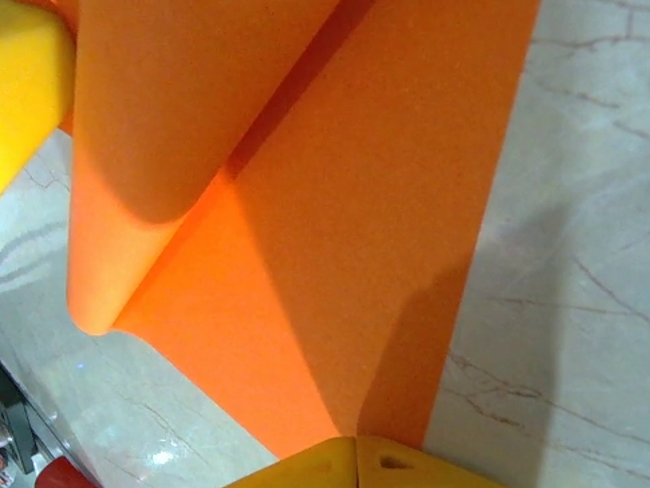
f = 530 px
point 357,70 observed depth: 0.07 meters.
point 296,154 observed depth: 0.08 meters.
point 543,472 observed depth: 0.07 meters.
point 181,471 observed depth: 0.16 meters.
point 158,95 observed depth: 0.07 meters.
